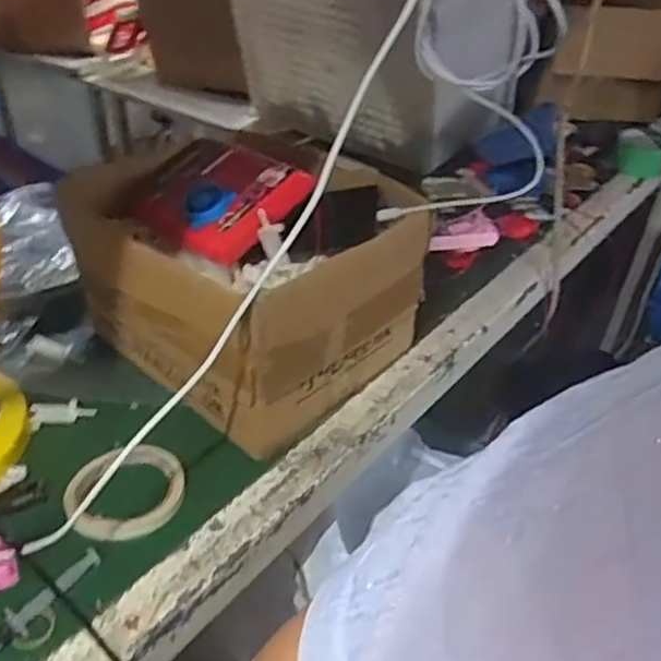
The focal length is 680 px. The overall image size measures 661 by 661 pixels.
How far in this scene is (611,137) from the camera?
4.040 ft

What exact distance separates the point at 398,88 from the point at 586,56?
33.1 centimetres

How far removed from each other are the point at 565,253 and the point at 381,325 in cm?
38.2

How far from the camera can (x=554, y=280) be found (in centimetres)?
89.7

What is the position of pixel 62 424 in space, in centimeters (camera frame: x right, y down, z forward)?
(-26.2, 9.3, 66.0)

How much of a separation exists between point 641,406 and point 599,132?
3.841 feet

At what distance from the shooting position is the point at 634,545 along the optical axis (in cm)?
18.7

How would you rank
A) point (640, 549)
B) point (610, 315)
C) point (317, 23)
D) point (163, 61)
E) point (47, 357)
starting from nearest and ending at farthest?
point (640, 549) → point (47, 357) → point (317, 23) → point (610, 315) → point (163, 61)

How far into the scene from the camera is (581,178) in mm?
1088

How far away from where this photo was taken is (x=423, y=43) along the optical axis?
56.2 cm

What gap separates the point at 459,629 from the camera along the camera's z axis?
223mm

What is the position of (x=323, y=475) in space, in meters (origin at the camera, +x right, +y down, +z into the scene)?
(-0.006, 0.128, 0.593)

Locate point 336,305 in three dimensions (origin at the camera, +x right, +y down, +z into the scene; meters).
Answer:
(0.005, -0.021, 0.584)

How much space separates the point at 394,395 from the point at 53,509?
332 mm

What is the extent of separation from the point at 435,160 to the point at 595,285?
42.8 cm

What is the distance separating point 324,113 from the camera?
1.209 m

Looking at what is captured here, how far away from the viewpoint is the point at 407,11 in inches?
21.69

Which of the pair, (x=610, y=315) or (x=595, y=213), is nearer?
(x=595, y=213)

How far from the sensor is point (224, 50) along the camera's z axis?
1453 mm

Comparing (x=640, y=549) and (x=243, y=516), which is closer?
(x=640, y=549)

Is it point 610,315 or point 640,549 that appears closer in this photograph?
point 640,549

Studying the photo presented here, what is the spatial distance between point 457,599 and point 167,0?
4.774 ft

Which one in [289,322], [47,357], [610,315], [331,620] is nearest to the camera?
[331,620]
